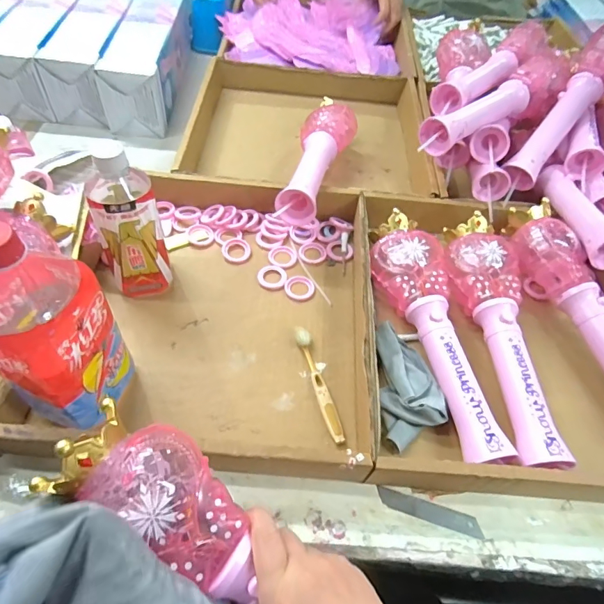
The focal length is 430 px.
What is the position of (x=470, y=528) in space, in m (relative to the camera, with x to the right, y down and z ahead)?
(0.157, 0.212, 0.400)

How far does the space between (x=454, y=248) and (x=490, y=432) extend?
0.235 m

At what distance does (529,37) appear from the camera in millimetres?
676

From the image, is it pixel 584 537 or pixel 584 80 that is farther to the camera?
pixel 584 80

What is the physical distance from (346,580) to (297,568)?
0.110ft

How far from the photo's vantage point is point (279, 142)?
0.714 metres

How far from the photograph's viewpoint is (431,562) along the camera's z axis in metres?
0.384

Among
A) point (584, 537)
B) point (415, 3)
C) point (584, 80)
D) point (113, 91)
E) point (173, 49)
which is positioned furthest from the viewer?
point (415, 3)

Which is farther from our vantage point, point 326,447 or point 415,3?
point 415,3

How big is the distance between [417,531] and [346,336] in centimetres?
21.2

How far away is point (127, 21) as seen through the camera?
2.405 ft

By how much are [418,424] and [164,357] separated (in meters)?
0.281

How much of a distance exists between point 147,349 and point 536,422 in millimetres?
410

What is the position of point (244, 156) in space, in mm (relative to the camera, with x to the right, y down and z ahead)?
(-94, -239, 702)

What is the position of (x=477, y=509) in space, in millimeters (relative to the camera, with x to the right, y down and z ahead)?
(168, 199, 410)

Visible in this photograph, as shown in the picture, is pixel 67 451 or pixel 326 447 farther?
pixel 326 447

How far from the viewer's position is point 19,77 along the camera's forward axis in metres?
0.665

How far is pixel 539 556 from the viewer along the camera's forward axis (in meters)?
0.389

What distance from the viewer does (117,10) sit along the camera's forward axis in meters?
0.759

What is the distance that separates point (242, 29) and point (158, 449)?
32.59 inches

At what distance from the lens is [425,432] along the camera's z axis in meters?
0.444

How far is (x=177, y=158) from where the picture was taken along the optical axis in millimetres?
619

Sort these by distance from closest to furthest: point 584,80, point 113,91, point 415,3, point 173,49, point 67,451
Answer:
point 67,451 → point 584,80 → point 113,91 → point 173,49 → point 415,3
